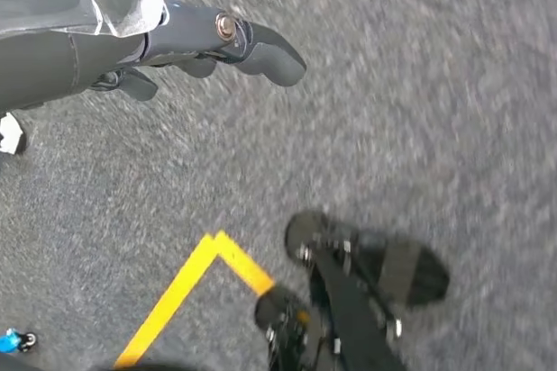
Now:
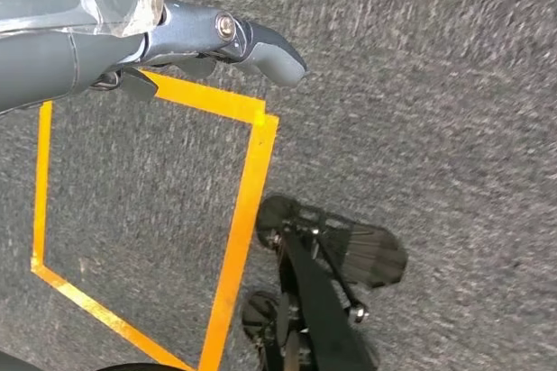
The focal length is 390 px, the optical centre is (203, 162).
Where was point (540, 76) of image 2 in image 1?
out of view
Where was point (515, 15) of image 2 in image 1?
out of view
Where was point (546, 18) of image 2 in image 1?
out of view
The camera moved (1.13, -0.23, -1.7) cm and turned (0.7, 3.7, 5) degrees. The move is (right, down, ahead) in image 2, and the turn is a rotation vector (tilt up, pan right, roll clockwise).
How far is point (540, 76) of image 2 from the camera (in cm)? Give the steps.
Same point in image 1: out of view, so can't triangulate
Estimated depth ≈ 38.5 cm
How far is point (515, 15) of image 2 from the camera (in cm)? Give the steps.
Same point in image 1: out of view, so can't triangulate
Estimated depth ≈ 38.9 cm
